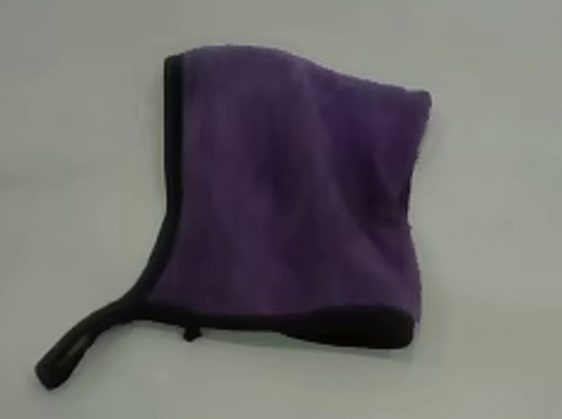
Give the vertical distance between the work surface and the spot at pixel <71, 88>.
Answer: It's 0.0 centimetres up.
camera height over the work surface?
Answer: It's 46.3 centimetres up.
